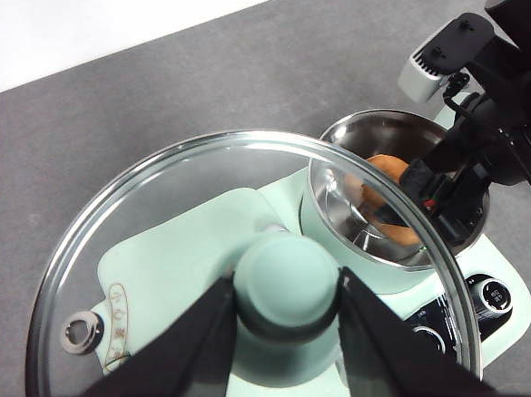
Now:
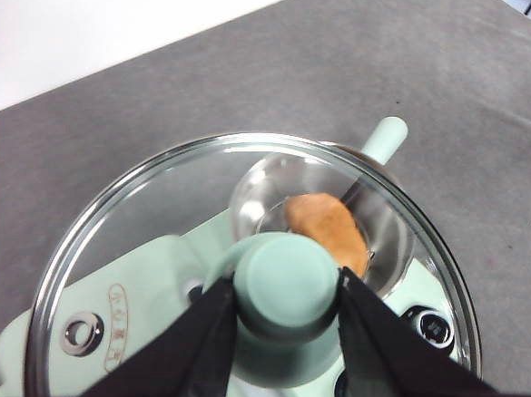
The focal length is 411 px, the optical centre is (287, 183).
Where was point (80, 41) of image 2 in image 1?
[163, 4]
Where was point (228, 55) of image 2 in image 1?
[296, 26]
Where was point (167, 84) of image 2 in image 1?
[238, 51]
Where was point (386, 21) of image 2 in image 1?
[454, 1]
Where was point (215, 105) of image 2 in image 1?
[283, 74]
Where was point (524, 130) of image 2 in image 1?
out of view
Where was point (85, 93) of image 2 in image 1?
[163, 55]
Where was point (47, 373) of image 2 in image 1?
moved
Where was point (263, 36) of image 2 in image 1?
[331, 10]
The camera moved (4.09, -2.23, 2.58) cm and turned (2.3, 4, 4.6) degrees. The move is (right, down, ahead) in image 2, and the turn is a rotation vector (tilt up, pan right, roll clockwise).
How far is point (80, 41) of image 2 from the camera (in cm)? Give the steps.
Same point in image 1: (163, 4)
Lens distortion: small
With the camera's turn undone = (163, 4) rotated by (-2.3, -4, -4.6) degrees = (120, 31)
Parallax in x = 120 - 80 = 40 px
Pixels from centre = 120 - 287 = -167 px
Depth = (focal length * move right - pixels from centre * move ahead) / parallax = (411 * 4.09 - (-167) * 2.58) / 40 = (1680.99 - (-430.86)) / 40 = 2111.85 / 40 = 52.8 cm
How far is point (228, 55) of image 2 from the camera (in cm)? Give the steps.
Same point in image 1: (296, 26)
Lens distortion: small
With the camera's turn undone = (296, 26) rotated by (-2.3, -4, -4.6) degrees = (256, 45)
Parallax in x = 256 - 228 = 28 px
Pixels from centre = 256 - 287 = -31 px
Depth = (focal length * move right - pixels from centre * move ahead) / parallax = (411 * 4.09 - (-31) * 2.58) / 28 = (1680.99 - (-79.98)) / 28 = 1760.97 / 28 = 62.9 cm
